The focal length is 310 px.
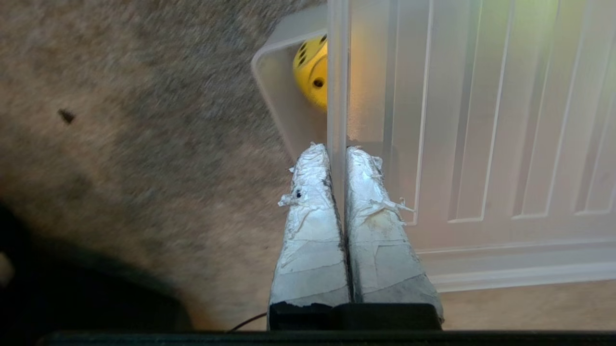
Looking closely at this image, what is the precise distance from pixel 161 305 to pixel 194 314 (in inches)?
2.90

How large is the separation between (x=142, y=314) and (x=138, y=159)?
0.811ft

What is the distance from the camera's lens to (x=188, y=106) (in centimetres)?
27.2

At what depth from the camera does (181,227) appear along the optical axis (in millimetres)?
375

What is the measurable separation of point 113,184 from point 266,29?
0.234 metres

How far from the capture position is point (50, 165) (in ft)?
1.014

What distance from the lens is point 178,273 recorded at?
438mm

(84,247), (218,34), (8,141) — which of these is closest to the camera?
(218,34)

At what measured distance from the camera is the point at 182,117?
0.279 m

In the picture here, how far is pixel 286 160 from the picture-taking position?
1.035ft

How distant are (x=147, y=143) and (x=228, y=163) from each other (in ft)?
0.256

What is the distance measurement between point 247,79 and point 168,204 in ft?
0.597

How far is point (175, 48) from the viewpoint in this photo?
24.0 cm

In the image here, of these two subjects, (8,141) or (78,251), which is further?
(78,251)

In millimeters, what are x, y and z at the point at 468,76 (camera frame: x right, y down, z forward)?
(96, -60, 189)

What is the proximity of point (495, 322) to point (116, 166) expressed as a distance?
28.12 inches

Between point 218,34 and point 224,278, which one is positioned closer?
point 218,34

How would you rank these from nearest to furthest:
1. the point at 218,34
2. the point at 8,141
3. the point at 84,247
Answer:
the point at 218,34, the point at 8,141, the point at 84,247

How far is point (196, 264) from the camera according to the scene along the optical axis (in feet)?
1.395

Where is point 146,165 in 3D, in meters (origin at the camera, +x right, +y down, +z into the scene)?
(-0.168, -0.010, 0.313)

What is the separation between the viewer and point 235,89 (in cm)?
26.3

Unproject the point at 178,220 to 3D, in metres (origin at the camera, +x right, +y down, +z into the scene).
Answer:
(-0.158, 0.054, 0.367)
